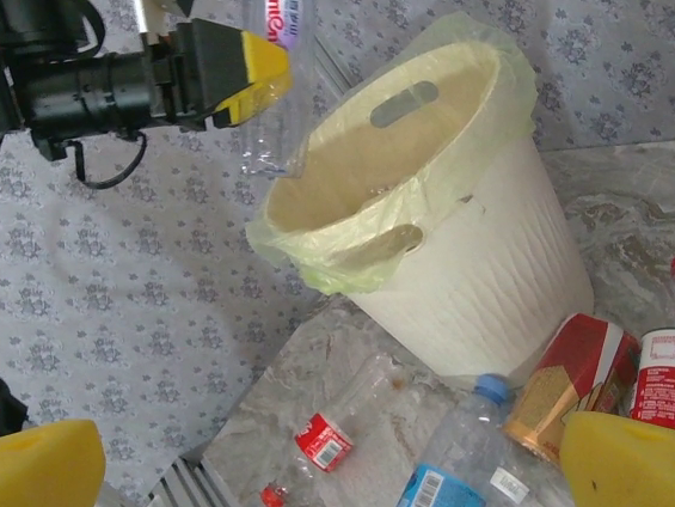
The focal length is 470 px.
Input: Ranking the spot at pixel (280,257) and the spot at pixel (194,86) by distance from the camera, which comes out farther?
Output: The spot at pixel (280,257)
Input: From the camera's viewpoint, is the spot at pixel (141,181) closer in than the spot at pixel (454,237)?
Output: No
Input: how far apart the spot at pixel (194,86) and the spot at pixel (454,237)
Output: Approx. 0.224 m
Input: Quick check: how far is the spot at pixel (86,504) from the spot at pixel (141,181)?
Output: Approx. 0.723 m
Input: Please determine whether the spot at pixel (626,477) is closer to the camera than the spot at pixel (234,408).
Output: Yes
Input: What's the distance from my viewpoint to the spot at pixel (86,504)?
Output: Approx. 0.087 m
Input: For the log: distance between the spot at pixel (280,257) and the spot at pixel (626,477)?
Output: Approx. 0.361 m
